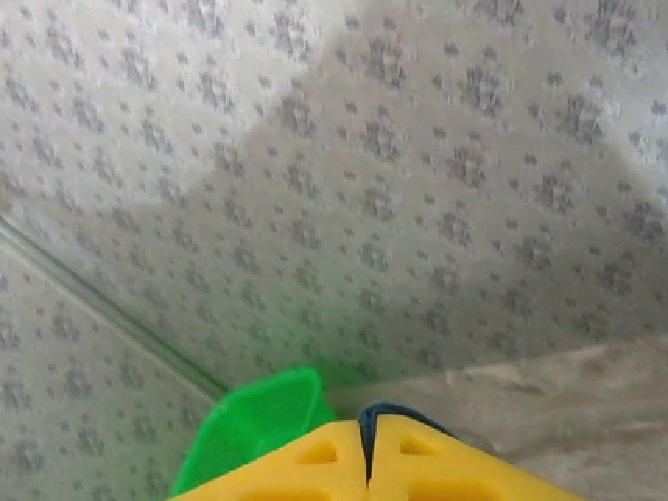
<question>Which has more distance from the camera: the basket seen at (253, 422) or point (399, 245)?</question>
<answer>the basket seen at (253, 422)</answer>
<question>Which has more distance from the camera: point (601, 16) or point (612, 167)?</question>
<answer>point (612, 167)</answer>
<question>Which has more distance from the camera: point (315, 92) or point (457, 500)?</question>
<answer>point (315, 92)</answer>
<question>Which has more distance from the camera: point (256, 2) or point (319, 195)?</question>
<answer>point (319, 195)</answer>
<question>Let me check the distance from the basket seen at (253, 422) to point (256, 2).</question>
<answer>27.5 inches</answer>
